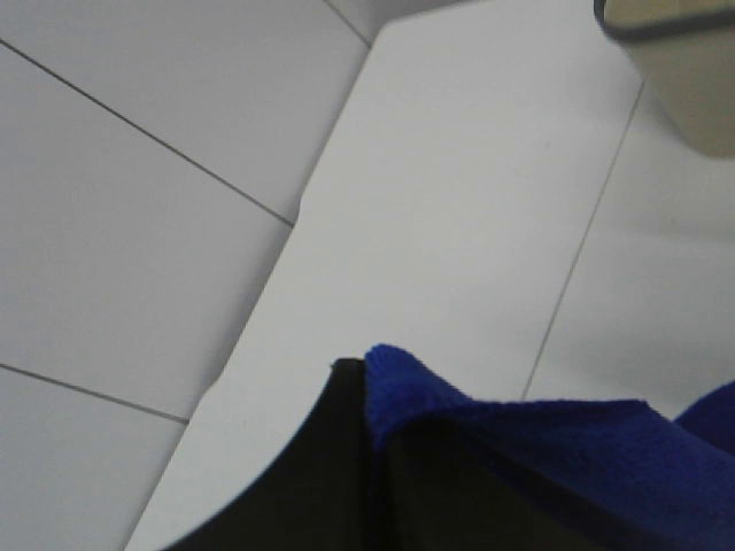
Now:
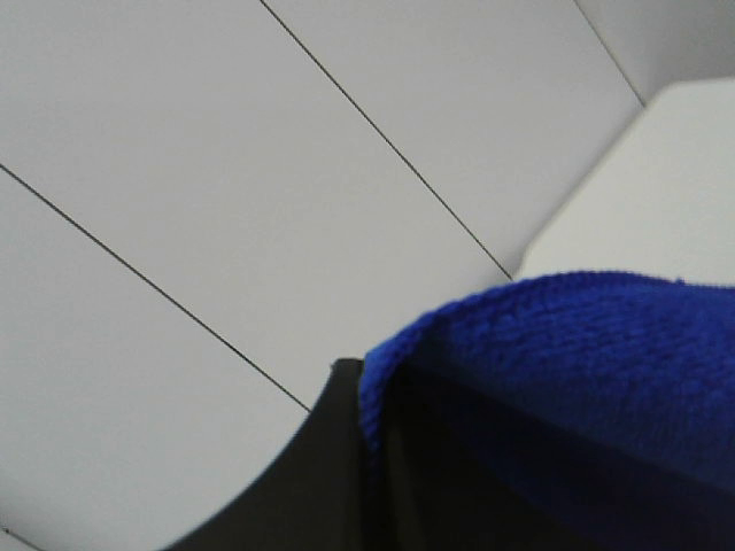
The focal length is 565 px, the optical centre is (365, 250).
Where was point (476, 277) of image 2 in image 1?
[261, 235]
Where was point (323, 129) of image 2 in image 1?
[61, 132]
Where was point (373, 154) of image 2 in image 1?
[124, 145]
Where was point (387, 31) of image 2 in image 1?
[100, 20]
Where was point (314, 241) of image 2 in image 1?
[87, 245]
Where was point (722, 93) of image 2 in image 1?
[419, 30]
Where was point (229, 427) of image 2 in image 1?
[54, 448]
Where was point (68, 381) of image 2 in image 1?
out of view
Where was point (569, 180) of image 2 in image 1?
[319, 129]
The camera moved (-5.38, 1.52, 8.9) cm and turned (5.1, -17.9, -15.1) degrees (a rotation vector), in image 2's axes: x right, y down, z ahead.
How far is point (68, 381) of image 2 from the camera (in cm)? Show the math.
Match in image 1: out of view, so can't triangulate
Depth: about 80.2 cm
